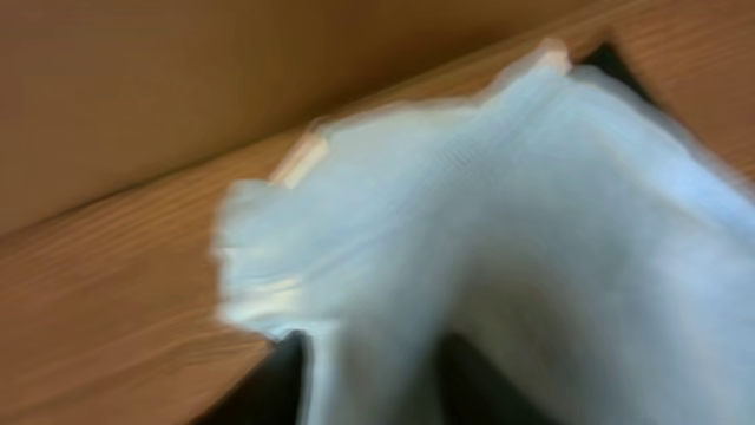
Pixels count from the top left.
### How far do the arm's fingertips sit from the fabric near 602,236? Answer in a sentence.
The straight-line distance between the gripper tips and the fabric near 602,236 is 189 millimetres.

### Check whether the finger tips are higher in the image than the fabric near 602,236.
No.

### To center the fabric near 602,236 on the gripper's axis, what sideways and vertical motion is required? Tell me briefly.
Shift 134 millimetres to the right and 36 millimetres down.

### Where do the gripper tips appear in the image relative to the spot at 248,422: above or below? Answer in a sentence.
The gripper tips appear above the spot at 248,422 in the image.

